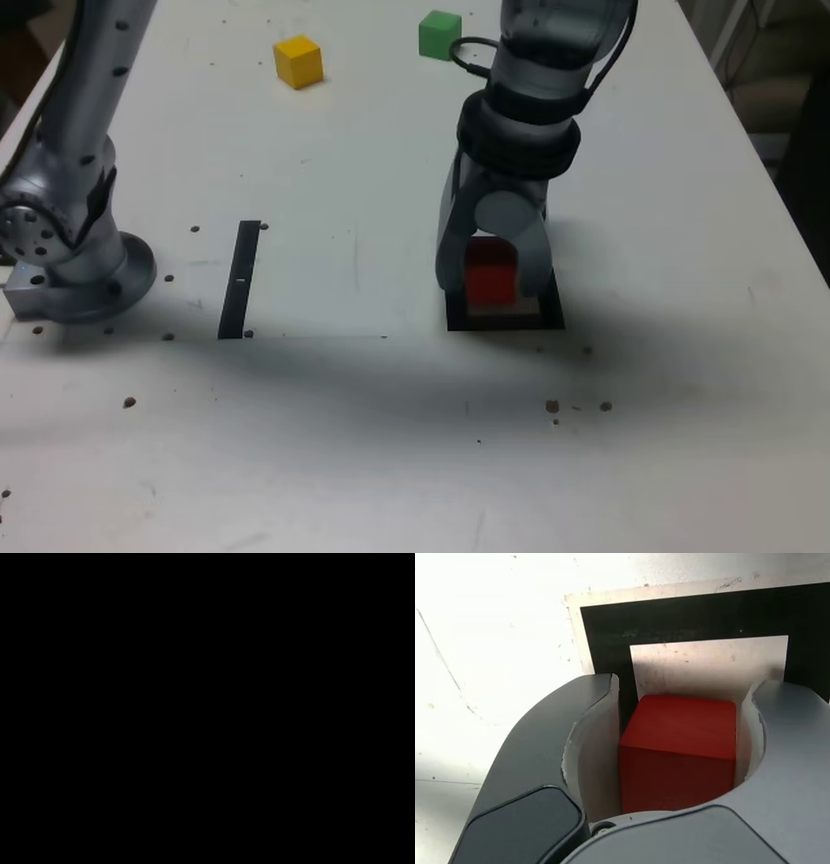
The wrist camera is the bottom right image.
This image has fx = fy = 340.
How do the spot at pixel (739, 672) and the red cube seen at (677, 751) compare, which is closer to the camera? Tell me briefly.
The red cube seen at (677, 751).
Where along the depth axis is the spot at pixel (518, 602), counting from the camera? Tell me briefly.
The camera is 143 mm from the spot at pixel (518, 602).
How far from the camera would you say the spot at pixel (820, 785) is? Tell me briefly.
That's 67 mm.
what is distance of the spot at pixel (499, 553) to the camera
Tell me briefly.
The spot at pixel (499, 553) sits about 132 mm away.
